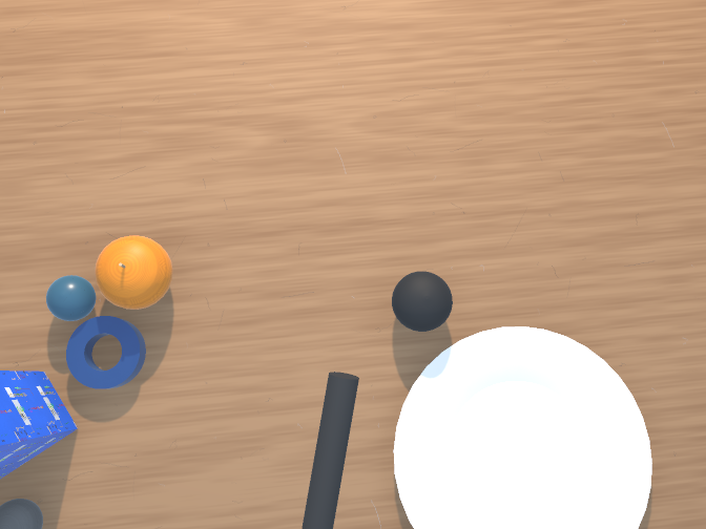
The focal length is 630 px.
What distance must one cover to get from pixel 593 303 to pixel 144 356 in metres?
0.410

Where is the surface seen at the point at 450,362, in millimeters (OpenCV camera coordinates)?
(86, 87, 555)

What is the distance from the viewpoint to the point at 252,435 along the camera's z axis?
1.798 feet

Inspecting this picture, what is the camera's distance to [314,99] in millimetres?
606

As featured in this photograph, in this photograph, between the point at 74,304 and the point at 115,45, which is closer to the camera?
the point at 74,304

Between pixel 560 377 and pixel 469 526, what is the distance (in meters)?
0.152

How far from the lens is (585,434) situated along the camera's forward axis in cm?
56.0

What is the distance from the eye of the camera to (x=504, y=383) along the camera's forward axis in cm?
56.4

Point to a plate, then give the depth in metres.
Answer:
(521, 438), 0.556 metres

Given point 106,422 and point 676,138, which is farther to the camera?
point 676,138

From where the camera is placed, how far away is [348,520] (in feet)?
1.772

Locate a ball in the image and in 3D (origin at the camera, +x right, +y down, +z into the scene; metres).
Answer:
(421,301), at (0.057, 0.031, 0.524)

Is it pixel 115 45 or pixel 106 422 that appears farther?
pixel 115 45

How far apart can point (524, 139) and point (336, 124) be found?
0.182 m

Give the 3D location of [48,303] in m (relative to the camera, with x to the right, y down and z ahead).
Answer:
(-0.257, 0.033, 0.525)

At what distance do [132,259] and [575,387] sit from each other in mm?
398

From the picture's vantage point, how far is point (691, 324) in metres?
0.587

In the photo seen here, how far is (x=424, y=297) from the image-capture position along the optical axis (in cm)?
52.4

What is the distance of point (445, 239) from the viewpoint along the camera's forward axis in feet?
1.931
